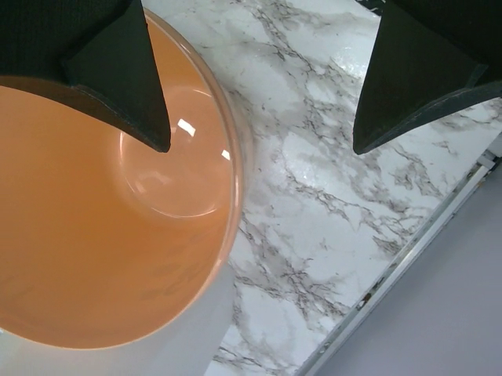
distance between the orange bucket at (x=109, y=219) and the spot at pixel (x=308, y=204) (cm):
25.2
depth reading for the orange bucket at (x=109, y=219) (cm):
35.6
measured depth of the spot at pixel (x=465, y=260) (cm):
37.5
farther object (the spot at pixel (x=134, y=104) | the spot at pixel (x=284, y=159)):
spot at pixel (x=284, y=159)
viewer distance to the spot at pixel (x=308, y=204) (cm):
41.9
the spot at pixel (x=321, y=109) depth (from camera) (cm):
39.7
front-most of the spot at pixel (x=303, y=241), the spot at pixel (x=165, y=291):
spot at pixel (x=165, y=291)
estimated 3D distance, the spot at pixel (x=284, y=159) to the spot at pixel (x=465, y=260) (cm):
25.6
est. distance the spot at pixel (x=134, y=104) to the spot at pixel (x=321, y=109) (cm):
33.0
